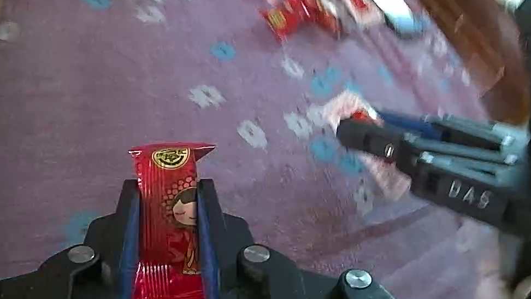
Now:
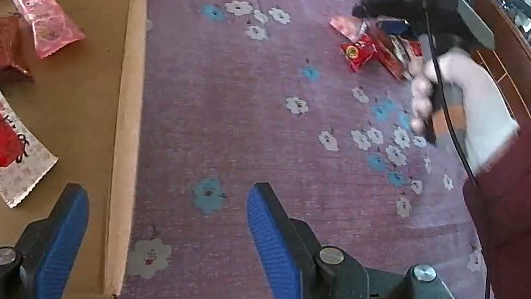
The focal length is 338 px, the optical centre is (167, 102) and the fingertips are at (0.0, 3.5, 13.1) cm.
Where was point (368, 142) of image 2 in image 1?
[308, 125]
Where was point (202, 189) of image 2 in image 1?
[77, 228]
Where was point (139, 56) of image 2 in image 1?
out of view
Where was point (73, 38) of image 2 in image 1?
out of view
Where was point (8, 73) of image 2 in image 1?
out of view
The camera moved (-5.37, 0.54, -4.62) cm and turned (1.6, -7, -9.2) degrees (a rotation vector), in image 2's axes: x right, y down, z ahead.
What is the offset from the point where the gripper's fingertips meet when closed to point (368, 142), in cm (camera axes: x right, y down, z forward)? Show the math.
In image 1: (308, 125)
Lens distortion: too large to triangulate
Depth ≈ 25.5 cm
Right of the camera ≈ 17.4 cm
Down from the camera ≈ 3.4 cm
From the fingertips = (right, down, depth) − fingertips = (17.4, 3.4, 25.5) − (0.0, 3.5, 13.1) = (17.4, -0.1, 12.4) cm
Would closing now pinch that exact spot? no
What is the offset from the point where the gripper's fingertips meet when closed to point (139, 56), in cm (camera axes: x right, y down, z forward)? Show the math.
In image 1: out of view, so can't triangulate
Depth ≈ 19.8 cm
Right of the camera = (x − centre x) × depth ÷ focal length = (139 − 167) × 19.8 ÷ 338 = -1.6 cm
Down from the camera = (y − centre y) × depth ÷ focal length = (56 − 102) × 19.8 ÷ 338 = -2.7 cm
From the fingertips = (right, down, depth) − fingertips = (-1.6, -2.7, 19.8) − (0.0, 3.5, 13.1) = (-1.6, -6.2, 6.7) cm
Would closing now pinch that exact spot? no
